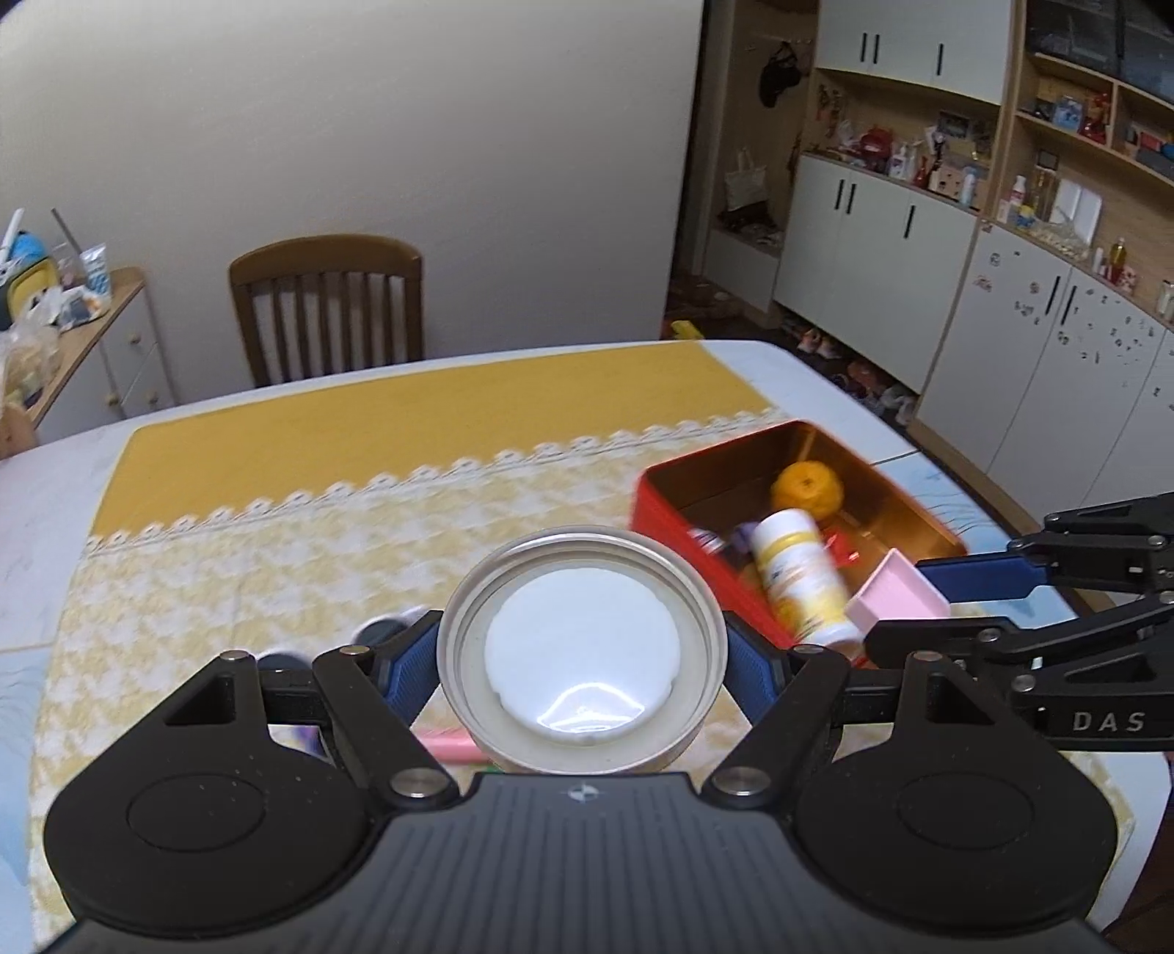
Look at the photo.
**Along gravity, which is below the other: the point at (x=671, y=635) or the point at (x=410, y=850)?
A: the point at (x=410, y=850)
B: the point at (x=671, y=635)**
B: the point at (x=671, y=635)

